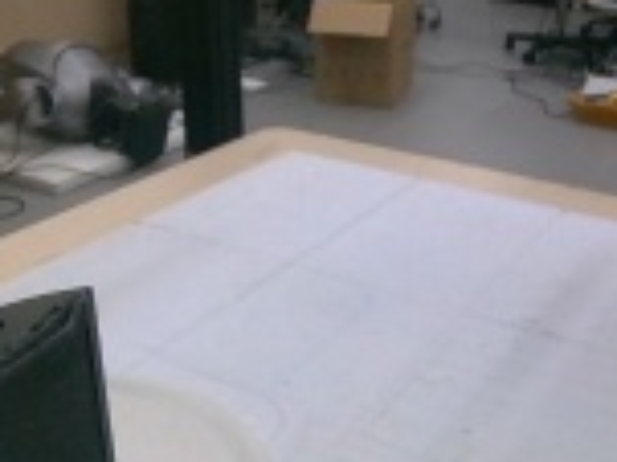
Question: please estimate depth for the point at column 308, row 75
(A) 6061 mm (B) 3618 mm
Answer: B

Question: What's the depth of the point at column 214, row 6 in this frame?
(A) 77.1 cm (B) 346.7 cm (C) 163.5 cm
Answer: C

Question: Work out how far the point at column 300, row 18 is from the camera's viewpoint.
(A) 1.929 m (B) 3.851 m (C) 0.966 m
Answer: B

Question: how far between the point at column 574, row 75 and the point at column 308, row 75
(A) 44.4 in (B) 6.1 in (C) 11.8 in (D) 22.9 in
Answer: A

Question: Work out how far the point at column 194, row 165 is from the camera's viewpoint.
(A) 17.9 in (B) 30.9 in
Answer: B

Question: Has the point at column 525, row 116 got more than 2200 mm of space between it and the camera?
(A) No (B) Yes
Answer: B

